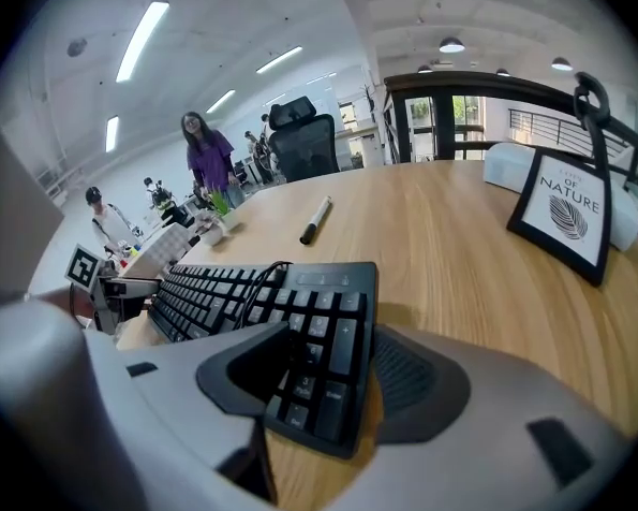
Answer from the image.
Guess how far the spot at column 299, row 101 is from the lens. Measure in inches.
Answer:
33 in
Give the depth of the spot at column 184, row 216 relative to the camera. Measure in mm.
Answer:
3612 mm
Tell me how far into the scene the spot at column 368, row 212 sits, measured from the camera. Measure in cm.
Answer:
26 cm
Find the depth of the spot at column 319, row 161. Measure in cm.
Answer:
110 cm
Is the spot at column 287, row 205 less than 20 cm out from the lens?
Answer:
no
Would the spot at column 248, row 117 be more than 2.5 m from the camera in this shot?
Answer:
yes
